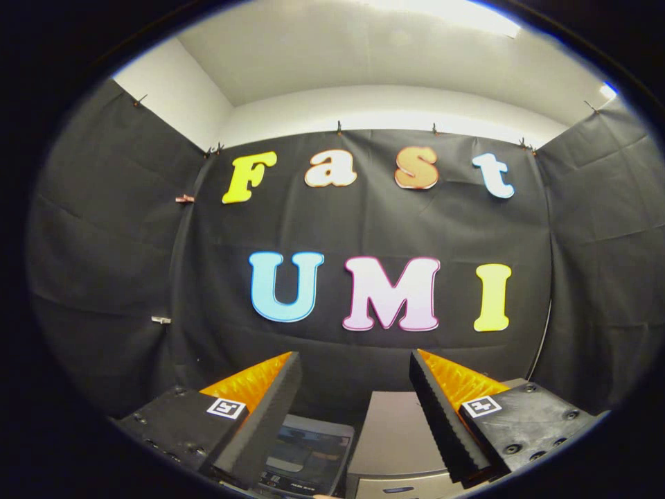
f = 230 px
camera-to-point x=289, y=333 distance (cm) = 82.6
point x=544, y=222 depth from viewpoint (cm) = 68.8
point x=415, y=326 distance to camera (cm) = 73.4
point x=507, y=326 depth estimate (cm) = 63.7
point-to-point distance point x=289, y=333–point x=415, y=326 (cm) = 48.3
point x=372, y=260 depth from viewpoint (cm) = 83.2
